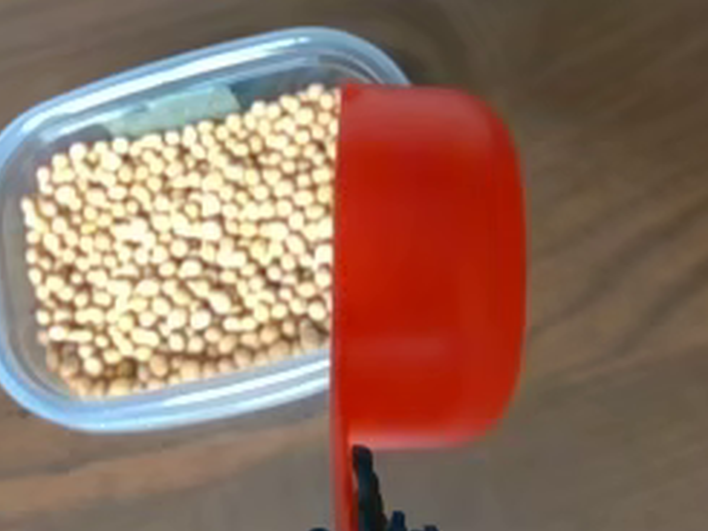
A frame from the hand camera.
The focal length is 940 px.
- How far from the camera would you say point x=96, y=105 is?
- About 322 millimeters.
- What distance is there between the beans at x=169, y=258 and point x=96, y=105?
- About 58 millimeters.
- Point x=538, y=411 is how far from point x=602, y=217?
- About 78 millimeters.
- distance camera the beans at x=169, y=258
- About 328 millimeters.
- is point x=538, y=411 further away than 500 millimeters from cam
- No.
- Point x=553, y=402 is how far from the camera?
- About 345 millimeters.
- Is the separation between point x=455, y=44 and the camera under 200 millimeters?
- No.
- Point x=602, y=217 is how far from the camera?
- About 359 millimeters.
